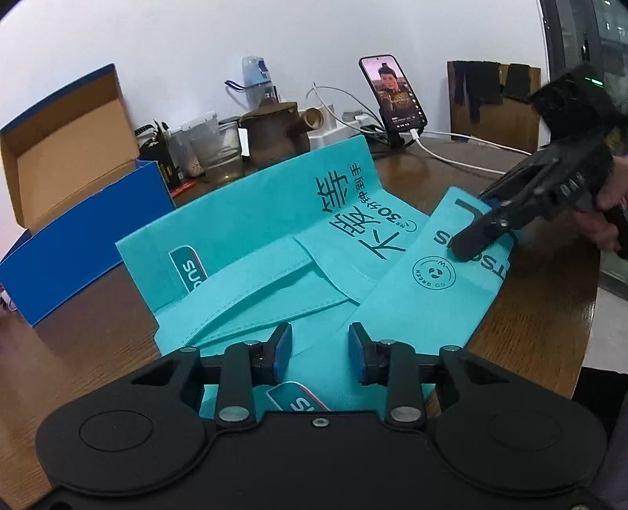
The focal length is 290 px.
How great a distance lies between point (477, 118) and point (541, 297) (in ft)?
3.33

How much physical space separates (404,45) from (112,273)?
119.1 centimetres

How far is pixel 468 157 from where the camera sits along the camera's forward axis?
1.278 feet

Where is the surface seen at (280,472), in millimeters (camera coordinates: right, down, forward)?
(-7, 39, 43)

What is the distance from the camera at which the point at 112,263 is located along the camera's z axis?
12.45 inches

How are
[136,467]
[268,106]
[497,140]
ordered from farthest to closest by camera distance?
[497,140] → [268,106] → [136,467]

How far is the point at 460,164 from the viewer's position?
36.8cm

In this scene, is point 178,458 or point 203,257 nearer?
point 178,458

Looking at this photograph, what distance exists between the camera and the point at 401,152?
1.457 ft

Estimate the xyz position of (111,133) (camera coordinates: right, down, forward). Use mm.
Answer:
(-426, -258, 441)

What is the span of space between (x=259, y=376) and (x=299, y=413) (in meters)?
0.04

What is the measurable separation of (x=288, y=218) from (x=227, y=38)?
0.65m

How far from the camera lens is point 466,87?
864 mm

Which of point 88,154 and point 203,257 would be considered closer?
point 203,257

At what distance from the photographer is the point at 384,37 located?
2.683 feet

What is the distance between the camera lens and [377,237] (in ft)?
0.76

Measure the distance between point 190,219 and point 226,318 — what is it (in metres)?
0.08

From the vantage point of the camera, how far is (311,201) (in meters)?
0.24

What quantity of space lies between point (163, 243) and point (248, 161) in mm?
376

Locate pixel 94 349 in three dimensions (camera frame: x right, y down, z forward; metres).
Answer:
(-0.197, 0.078, 0.190)

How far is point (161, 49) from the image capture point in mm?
472

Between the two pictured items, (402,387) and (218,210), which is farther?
(218,210)

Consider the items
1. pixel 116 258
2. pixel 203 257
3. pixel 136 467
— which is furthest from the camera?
pixel 116 258
